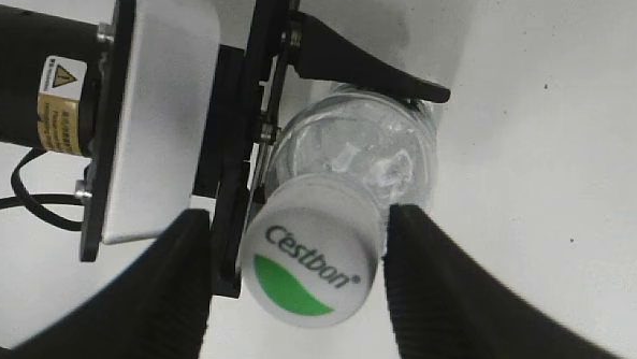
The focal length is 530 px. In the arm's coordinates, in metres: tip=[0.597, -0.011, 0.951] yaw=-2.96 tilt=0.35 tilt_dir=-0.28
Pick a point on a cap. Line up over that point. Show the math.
Cap: at (308, 266)
Spot straight below the gripper: (300, 245)
Error right in the picture ~ 0.004 m
Error up in the picture ~ -0.001 m
Picture right, in the arm's axes = (cos(yaw), sin(yaw)) = (cos(-2.96), sin(-2.96)) = (-0.984, -0.181)
Picture up, in the arm's axes = (-sin(yaw), cos(yaw)) = (0.181, -0.984)
Move = error right * picture right + error up * picture up = 0.004 * (-0.984, -0.181) + (-0.001) * (0.181, -0.984) = (-0.004, 0.000) m
Goal = tip + move = (0.597, -0.011) + (-0.004, 0.000) = (0.593, -0.011) m
Distance to move = sqrt((-0.004)**2 + 0.000**2) = 0.004 m
Lined up before moving (within 0.02 m)? 0.004 < 0.02, so yes
